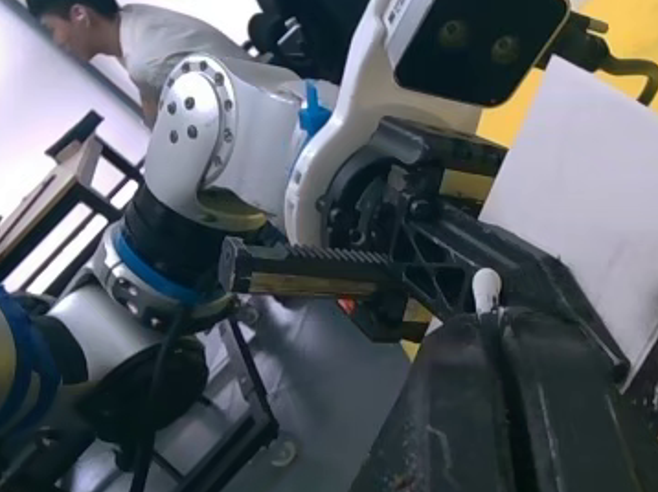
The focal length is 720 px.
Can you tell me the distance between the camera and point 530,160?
161 mm

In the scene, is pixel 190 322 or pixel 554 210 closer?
pixel 554 210

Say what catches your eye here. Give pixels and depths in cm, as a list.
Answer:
- match (486,290): 11.3 cm

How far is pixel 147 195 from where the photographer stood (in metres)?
0.339

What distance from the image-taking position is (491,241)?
0.159 meters

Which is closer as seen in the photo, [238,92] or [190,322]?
[238,92]

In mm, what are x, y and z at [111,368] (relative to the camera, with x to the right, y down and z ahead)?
(-97, 56, 340)

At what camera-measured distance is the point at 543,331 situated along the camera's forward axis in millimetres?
80

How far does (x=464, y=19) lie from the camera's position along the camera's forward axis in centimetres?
19.0

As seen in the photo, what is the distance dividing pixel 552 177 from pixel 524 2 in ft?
0.210

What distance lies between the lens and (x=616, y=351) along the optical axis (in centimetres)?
12.2

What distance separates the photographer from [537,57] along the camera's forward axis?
205 mm

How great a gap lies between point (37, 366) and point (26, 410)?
1.9cm

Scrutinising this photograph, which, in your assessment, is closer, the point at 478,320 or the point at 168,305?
the point at 478,320

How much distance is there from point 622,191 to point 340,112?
10.9 cm

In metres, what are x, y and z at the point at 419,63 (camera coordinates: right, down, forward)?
(0.026, -0.051, 0.199)

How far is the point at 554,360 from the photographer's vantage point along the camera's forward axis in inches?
2.91

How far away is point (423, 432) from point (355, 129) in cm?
16.1
